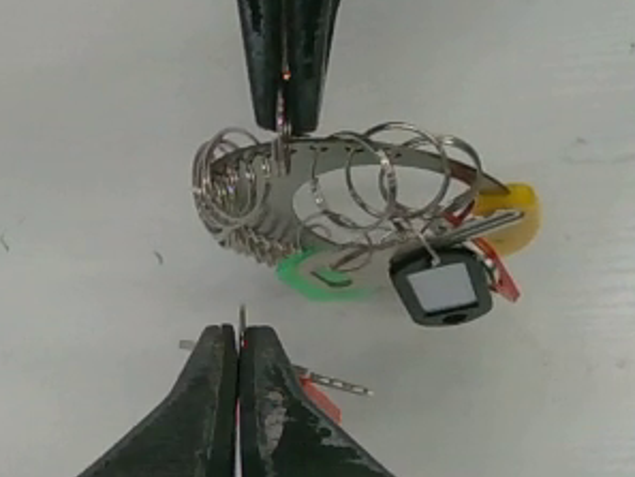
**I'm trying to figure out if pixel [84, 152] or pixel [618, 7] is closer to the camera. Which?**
pixel [618, 7]

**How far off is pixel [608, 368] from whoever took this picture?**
27.8 centimeters

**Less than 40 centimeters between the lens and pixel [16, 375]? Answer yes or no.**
yes

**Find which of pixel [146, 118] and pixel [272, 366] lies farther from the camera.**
pixel [146, 118]

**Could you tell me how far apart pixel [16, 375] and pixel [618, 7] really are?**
27.6 centimeters

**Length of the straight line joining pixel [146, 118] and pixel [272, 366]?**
25.7 centimeters

